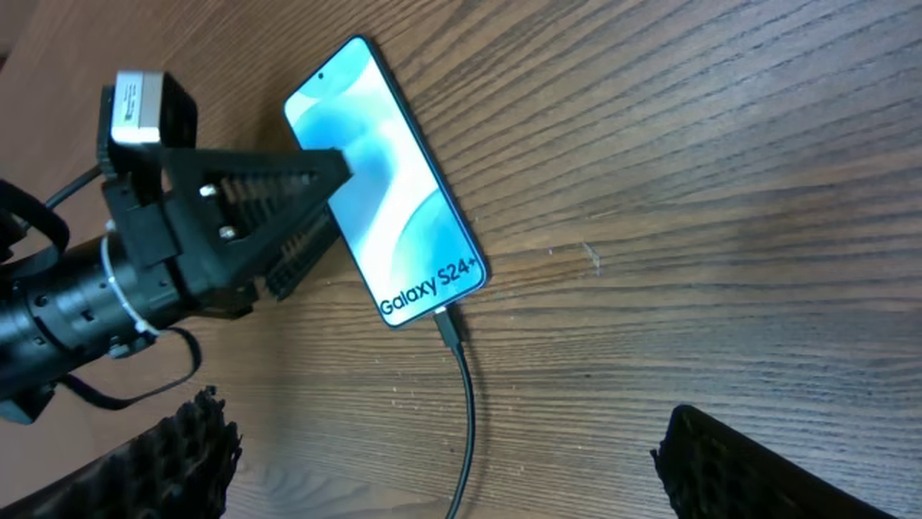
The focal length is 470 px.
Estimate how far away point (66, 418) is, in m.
0.76
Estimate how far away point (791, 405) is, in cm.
18.7
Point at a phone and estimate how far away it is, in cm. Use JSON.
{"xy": [418, 257], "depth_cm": 27.1}
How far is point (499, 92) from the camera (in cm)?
23.0
